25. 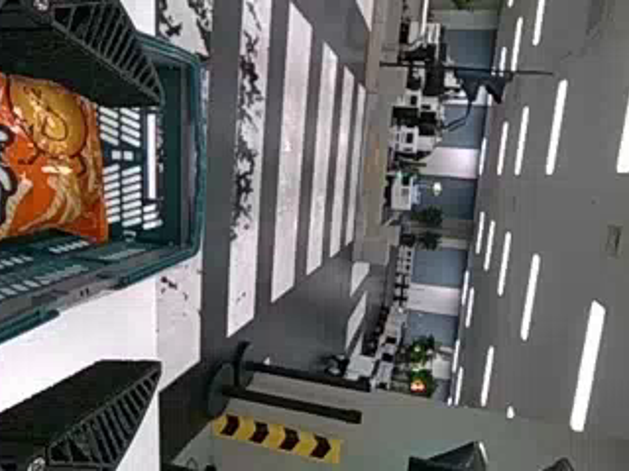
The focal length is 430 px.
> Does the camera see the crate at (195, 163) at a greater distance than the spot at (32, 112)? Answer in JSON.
{"result": true}
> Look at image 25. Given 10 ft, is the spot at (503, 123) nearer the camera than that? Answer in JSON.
{"result": false}
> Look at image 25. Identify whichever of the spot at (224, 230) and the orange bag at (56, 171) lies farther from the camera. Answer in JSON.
{"result": "spot at (224, 230)"}
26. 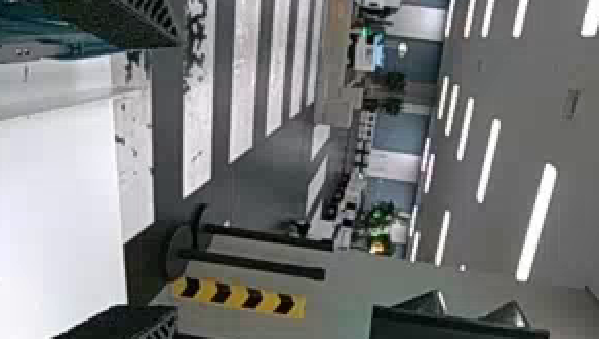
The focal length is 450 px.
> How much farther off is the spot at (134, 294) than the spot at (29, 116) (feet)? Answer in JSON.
{"result_ft": 6.0}
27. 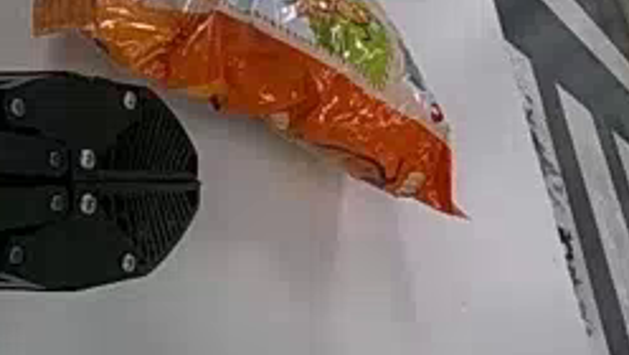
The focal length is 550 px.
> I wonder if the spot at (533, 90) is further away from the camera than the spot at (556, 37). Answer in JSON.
{"result": false}
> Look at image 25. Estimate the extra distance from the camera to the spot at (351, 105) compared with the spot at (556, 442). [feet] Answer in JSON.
{"result_ft": 8.9}
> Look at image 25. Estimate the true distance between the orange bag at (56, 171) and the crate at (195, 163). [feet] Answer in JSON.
{"result_ft": 0.4}
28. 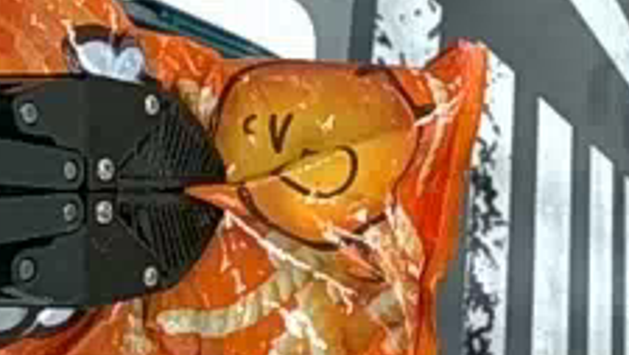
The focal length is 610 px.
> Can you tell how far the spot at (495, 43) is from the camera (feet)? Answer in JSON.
{"result_ft": 9.0}
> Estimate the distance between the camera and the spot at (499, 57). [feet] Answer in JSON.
{"result_ft": 9.0}
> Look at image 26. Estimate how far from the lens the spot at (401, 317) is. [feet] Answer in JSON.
{"result_ft": 5.7}
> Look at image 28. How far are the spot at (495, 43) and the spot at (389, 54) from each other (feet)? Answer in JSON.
{"result_ft": 3.0}
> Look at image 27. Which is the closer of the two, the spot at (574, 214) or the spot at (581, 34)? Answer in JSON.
{"result": "spot at (574, 214)"}
